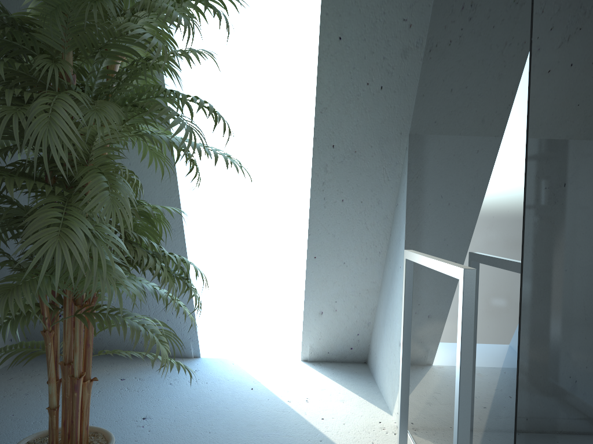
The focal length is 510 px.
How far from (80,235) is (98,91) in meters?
0.57

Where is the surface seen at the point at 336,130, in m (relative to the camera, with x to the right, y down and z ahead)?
(0.19, -0.42, 2.38)

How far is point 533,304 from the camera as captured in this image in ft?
7.86

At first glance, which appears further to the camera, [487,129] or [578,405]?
[578,405]

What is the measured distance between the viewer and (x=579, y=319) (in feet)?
7.86

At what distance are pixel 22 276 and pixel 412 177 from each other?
1.60 m

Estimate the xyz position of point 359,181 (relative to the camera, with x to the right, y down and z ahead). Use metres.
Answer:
(0.31, -0.20, 2.54)

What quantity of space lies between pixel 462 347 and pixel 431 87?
3.85 ft

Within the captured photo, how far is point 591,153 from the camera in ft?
7.83

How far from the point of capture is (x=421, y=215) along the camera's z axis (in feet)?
6.82

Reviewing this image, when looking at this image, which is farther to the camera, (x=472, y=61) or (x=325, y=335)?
(x=325, y=335)

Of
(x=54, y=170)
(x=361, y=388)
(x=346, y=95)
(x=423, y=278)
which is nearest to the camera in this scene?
(x=54, y=170)

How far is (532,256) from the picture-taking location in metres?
2.39

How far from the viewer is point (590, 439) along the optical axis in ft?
7.69

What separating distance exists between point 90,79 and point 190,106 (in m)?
0.29

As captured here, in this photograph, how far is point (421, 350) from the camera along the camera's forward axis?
2.02 metres

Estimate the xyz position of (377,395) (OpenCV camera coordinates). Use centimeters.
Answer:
(44, 95, 281)

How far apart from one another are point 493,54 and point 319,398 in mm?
1982

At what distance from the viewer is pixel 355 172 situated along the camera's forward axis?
2.51 m

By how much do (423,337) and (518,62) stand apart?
3.74 feet

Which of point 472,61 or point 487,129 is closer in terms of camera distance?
point 487,129

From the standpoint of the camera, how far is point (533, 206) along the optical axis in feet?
7.84

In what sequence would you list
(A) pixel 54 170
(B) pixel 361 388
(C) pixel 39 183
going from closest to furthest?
(C) pixel 39 183 < (A) pixel 54 170 < (B) pixel 361 388
